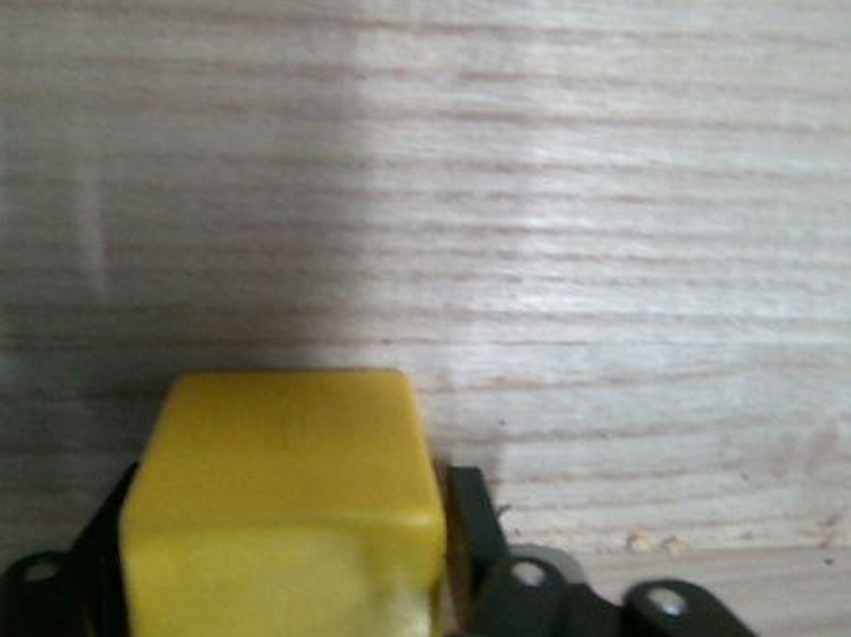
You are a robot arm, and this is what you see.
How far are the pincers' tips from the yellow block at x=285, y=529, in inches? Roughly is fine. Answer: approximately 2 in
